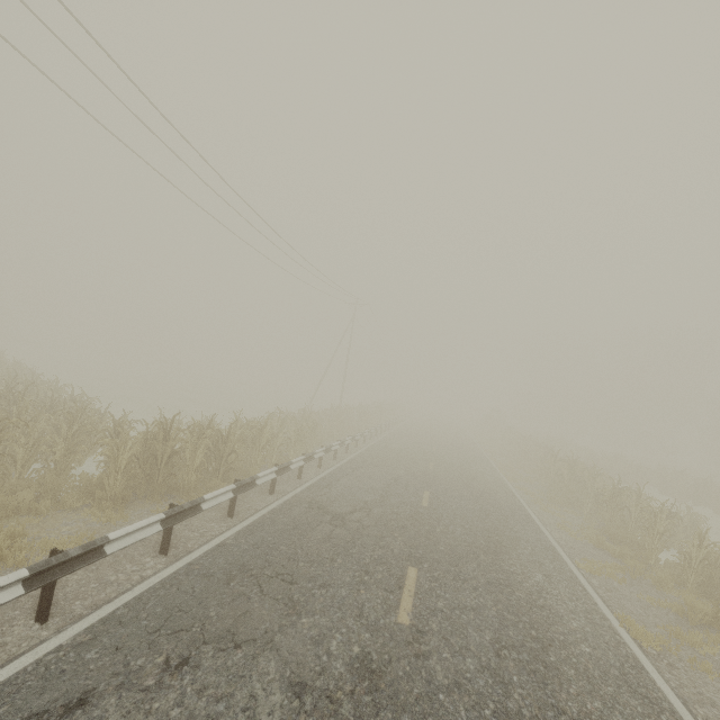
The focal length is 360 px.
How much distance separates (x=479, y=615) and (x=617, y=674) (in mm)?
1854

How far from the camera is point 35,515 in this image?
6.93 metres

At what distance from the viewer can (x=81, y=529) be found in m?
6.67

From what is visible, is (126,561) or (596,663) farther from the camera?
(126,561)

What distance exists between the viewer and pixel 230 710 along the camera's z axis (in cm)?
344

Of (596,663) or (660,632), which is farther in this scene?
(660,632)

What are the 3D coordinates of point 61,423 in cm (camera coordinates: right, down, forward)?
(-812, 173, 979)

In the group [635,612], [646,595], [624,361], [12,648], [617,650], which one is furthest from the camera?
[624,361]

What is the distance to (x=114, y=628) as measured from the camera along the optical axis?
428 cm

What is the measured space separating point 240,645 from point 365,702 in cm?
157

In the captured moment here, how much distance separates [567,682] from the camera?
4.65 m

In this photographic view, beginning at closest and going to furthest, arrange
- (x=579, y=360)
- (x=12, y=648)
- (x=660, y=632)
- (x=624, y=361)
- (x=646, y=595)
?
(x=12, y=648)
(x=660, y=632)
(x=646, y=595)
(x=624, y=361)
(x=579, y=360)

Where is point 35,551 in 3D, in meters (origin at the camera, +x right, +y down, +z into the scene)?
(-5.19, 3.07, 5.76)

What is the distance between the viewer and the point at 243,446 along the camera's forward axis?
10789 millimetres

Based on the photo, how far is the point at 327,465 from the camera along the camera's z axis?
48.5 ft

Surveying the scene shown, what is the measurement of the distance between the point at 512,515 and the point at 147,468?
1080cm

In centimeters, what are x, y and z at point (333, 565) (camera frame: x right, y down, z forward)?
(-47, 368, 646)

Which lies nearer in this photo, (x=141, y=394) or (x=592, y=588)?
(x=592, y=588)

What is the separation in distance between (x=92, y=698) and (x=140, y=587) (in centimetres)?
185

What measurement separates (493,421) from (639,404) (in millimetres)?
23826

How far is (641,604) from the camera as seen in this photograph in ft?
25.1
